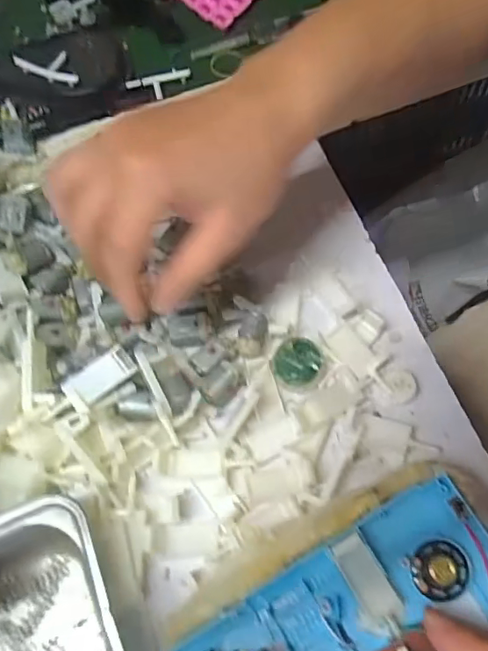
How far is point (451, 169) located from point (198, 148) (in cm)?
65.5

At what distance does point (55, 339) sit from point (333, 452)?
0.633 ft

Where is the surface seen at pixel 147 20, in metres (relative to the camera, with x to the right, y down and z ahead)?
(-0.080, -0.265, 0.487)

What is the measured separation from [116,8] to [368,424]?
0.433 meters

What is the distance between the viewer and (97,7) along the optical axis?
0.500 meters

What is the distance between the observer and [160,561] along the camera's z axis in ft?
0.950

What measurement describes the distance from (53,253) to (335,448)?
0.757 feet

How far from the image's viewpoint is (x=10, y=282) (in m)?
0.356

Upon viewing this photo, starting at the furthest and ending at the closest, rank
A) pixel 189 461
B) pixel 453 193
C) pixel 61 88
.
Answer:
1. pixel 453 193
2. pixel 61 88
3. pixel 189 461

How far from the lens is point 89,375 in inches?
12.04

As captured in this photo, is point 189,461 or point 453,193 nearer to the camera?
point 189,461

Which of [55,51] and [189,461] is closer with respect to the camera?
[189,461]

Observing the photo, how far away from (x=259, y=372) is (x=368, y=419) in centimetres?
7.4

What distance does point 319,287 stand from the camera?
352mm

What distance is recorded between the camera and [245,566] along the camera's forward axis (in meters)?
0.258

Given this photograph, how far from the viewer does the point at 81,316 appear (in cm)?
35.7

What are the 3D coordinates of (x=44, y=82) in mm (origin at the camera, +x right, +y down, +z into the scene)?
(-156, -191, 449)

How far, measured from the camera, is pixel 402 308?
33.7 cm

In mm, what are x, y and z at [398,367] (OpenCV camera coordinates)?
(102, 29, 322)

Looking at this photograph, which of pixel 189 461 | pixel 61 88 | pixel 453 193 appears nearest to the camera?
pixel 189 461

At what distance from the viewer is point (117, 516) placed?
29.0cm

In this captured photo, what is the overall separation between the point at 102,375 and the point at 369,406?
16.3cm
